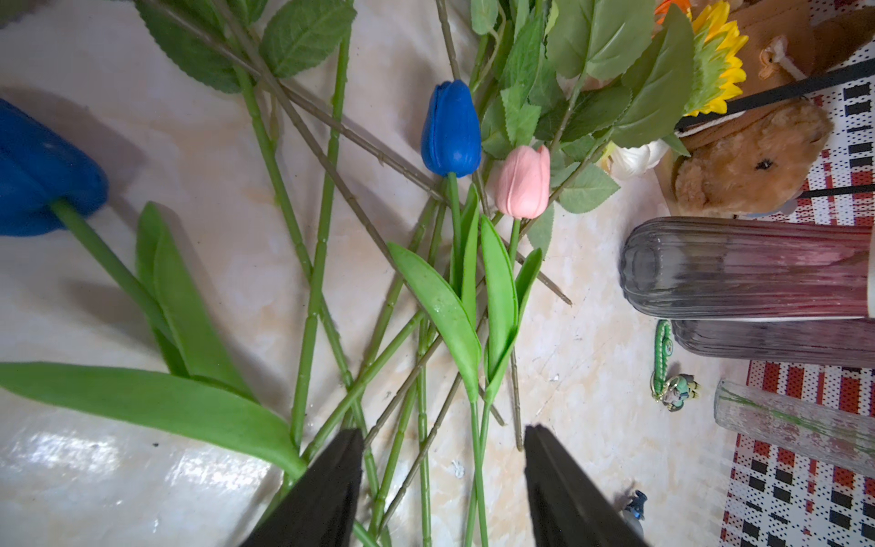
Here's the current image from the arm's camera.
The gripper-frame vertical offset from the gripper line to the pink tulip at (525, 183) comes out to forty-eight millimetres up.
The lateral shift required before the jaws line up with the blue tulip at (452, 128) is five millimetres to the right.
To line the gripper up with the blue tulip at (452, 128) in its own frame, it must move seventy-seven millimetres up.
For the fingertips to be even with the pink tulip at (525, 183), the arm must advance one hundred twenty-six millimetres.
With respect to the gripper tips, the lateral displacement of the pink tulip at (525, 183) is fifty millimetres to the right.
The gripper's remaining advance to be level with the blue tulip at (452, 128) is one hundred seven millimetres.
